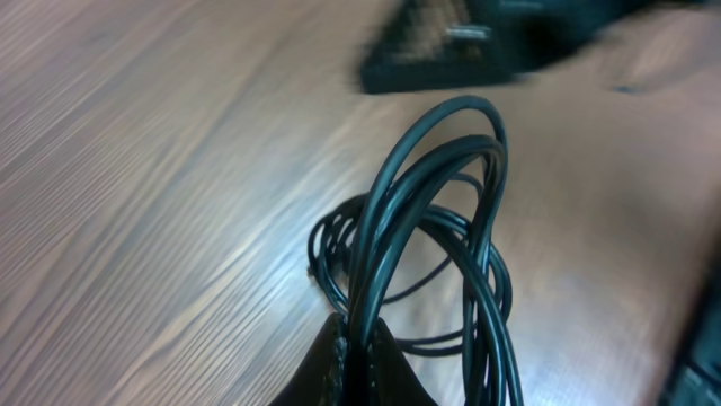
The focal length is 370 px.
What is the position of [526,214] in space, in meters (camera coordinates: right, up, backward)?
(0.162, -0.011, -0.358)

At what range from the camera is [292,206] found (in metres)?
0.341

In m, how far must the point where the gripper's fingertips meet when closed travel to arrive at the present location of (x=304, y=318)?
0.231

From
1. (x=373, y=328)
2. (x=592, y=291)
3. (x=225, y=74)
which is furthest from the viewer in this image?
(x=225, y=74)

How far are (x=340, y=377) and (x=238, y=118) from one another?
33.9 cm

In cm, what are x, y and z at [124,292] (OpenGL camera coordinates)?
(-20.0, -7.5, -30.7)

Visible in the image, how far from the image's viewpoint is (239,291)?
0.315 m

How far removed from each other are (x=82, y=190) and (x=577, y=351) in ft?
1.534

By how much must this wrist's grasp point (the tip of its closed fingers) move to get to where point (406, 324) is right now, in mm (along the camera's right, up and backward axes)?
(40, -71, -223)

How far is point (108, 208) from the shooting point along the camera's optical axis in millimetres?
326

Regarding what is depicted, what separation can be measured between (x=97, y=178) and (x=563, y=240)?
1.453 ft

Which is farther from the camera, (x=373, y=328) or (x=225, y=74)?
(x=225, y=74)

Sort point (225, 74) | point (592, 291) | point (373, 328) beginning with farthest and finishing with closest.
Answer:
point (225, 74) → point (592, 291) → point (373, 328)

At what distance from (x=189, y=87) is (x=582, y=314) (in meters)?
0.437

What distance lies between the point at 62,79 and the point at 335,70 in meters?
0.271

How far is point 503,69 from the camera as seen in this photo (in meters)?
0.132

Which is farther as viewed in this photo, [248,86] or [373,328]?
[248,86]

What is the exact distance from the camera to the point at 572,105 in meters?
0.400

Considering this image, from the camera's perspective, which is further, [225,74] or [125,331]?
[225,74]

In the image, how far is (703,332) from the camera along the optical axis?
321mm

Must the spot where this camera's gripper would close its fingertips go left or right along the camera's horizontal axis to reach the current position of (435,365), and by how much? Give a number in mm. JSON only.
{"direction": "right", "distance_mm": 64}

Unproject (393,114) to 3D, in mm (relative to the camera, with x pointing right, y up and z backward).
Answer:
(33, 92, -378)

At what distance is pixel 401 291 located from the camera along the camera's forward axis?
32.6 cm

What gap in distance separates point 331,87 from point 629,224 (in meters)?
0.332

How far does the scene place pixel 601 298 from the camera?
0.339 metres

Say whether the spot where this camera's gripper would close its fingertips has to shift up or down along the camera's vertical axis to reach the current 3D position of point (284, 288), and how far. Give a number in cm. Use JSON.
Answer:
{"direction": "down", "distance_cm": 4.0}

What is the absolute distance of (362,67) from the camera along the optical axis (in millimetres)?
175
